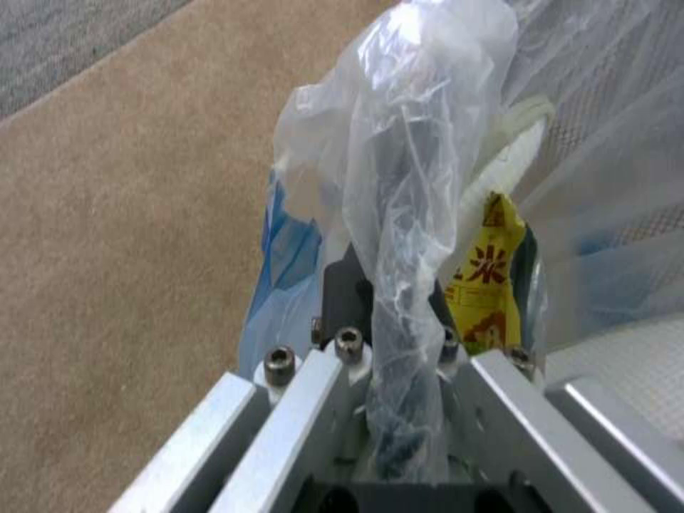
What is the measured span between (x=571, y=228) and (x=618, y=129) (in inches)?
1.69

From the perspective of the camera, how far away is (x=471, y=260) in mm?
154

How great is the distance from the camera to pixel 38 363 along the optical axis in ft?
1.10

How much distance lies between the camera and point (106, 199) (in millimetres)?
413

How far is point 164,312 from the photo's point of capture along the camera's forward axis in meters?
0.39

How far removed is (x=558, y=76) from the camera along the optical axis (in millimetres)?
154

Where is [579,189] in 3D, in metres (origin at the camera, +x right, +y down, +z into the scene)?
(0.126, -0.027, 0.182)

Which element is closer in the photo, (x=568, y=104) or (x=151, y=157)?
(x=568, y=104)

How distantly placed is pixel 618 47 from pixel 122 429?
434 mm

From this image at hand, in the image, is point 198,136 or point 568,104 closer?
point 568,104

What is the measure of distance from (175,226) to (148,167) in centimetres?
7.4

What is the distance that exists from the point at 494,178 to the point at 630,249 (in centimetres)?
9.8

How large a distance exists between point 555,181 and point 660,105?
4.7 cm

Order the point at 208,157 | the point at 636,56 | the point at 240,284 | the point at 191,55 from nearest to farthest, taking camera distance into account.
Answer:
1. the point at 636,56
2. the point at 240,284
3. the point at 208,157
4. the point at 191,55

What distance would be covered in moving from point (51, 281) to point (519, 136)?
17.50 inches

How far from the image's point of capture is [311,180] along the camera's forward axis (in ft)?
0.50

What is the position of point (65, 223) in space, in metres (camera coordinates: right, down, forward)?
(-0.313, -0.030, 0.389)

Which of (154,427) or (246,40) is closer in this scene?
(154,427)

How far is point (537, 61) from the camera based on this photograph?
148 millimetres

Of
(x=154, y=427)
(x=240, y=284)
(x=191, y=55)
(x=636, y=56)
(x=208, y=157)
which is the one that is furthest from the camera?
(x=191, y=55)

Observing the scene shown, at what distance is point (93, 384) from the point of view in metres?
0.34

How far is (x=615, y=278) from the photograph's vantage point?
0.19 meters

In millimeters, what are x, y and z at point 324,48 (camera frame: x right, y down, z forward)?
(-31, -290, 633)
